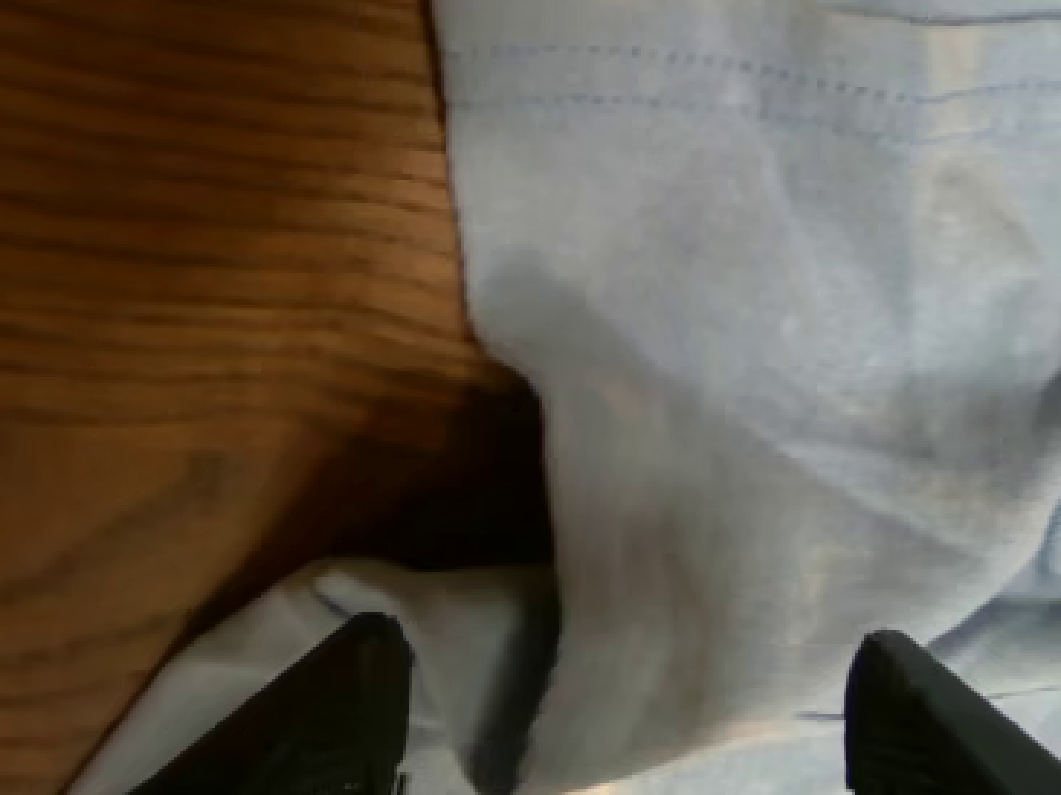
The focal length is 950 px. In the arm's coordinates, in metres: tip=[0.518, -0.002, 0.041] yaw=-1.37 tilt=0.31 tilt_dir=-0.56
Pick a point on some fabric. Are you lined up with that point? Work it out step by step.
Fabric: pixel (1016, 256)
Going straight down, the gripper lands at: (565, 505)
Error right in the image: about 0.070 m
Error up in the image: about 0.034 m
Image right, in the arm's axes = (cos(yaw), sin(yaw)) = (cos(-1.37), sin(-1.37)) = (0.199, -0.980)
Image up, in the arm's axes = (-sin(yaw), cos(yaw)) = (0.980, 0.199)
Move = error right * image right + error up * image up = 0.070 * (0.199, -0.980) + 0.034 * (0.980, 0.199) = (0.047, -0.062) m
New position = tip + move = (0.518, -0.002) + (0.047, -0.062) = (0.565, -0.064) m
Length of the move = sqrt(0.047^2 + (-0.062)^2) = 0.078 m
Lined up (within 0.02 m)? 0.078 >= 0.02, so no
